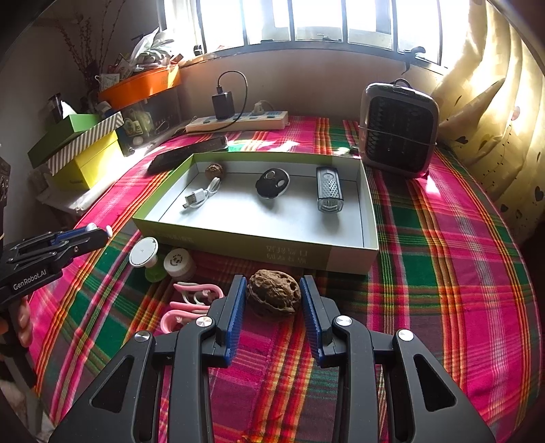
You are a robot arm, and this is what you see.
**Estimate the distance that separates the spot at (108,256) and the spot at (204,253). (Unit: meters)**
About 0.143 m

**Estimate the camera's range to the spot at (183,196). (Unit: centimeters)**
About 27.0 cm

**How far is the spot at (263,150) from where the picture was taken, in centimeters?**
About 34.4 cm

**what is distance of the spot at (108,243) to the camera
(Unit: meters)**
About 0.225 m

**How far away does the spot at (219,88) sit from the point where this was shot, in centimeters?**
About 41.9 cm

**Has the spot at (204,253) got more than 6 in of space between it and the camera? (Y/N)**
Y

